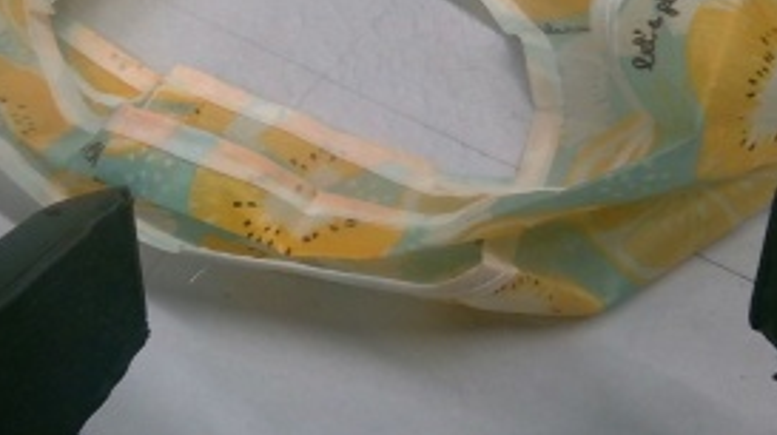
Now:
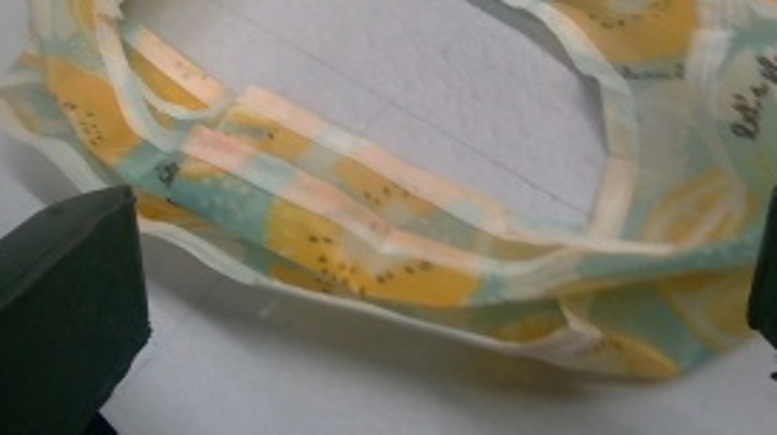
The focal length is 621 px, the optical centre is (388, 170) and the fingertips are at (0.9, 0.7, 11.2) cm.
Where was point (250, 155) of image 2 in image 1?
[174, 128]
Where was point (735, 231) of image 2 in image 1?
[640, 158]
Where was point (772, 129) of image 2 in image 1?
[666, 57]
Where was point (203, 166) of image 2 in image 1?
[128, 142]
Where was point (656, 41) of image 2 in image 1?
out of view
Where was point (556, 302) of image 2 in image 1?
[479, 247]
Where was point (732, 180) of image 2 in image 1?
[643, 117]
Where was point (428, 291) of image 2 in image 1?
[352, 245]
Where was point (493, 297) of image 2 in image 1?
[414, 244]
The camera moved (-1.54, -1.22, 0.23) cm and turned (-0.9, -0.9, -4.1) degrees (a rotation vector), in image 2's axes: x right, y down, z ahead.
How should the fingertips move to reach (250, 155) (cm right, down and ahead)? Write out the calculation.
In image 1: (174, 128)
Lens distortion: small
Without the rotation = (174, 128) rotated by (0.9, 0.9, 4.1) degrees = (188, 104)
Disparity in x = 188 − 250 = -62 px
Pixels from centre = 188 − 388 = -200 px
Depth = (focal length × move right − pixels from centre × move ahead) / disparity = (621 × (-1.54) − (-200) × 0.23) / (-62) = (-956.34 − (-46)) / (-62) = -910.34 / (-62) = 14.7 cm
Right of the camera = (x − centre x) × depth / focal length = (250 − 388) × 14.7 / 621 = -3.3 cm
Down from the camera = (y − centre y) × depth / focal length = (155 − 170) × 14.7 / 621 = -0.4 cm
From the fingertips = (right, down, depth) − fingertips = (-3.3, -0.4, 14.7) − (0.9, 0.7, 11.2) = (-4.2, -1.1, 3.5) cm
Would closing now pinch that exact spot? no
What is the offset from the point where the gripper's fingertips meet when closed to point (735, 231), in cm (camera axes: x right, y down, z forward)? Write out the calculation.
In image 1: (640, 158)
Lens distortion: small
Without the rotation = (640, 158) rotated by (0.9, 0.9, 4.1) degrees = (652, 167)
Disparity in x = 652 − 735 = -83 px
Pixels from centre = 652 − 388 = 264 px
Depth = (focal length × move right − pixels from centre × move ahead) / disparity = (621 × (-1.54) − 264 × 0.23) / (-83) = (-956.34 − 60.72) / (-83) = -1017.06 / (-83) = 12.3 cm
Right of the camera = (x − centre x) × depth / focal length = (735 − 388) × 12.3 / 621 = 6.9 cm
Down from the camera = (y − centre y) × depth / focal length = (231 − 170) × 12.3 / 621 = 1.2 cm
From the fingertips = (right, down, depth) − fingertips = (6.9, 1.2, 12.3) − (0.9, 0.7, 11.2) = (6.0, 0.5, 1.1) cm
Would closing now pinch that exact spot? no
